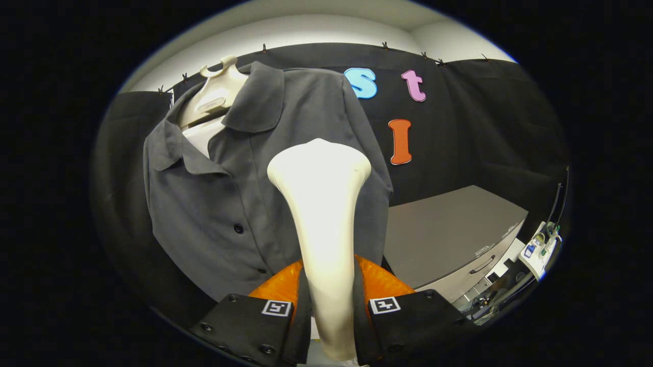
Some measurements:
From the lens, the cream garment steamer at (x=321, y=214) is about 4.3 inches away.
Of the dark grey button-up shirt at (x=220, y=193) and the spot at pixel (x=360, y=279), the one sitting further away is the dark grey button-up shirt at (x=220, y=193).
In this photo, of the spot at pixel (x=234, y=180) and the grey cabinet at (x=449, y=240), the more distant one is the grey cabinet at (x=449, y=240).
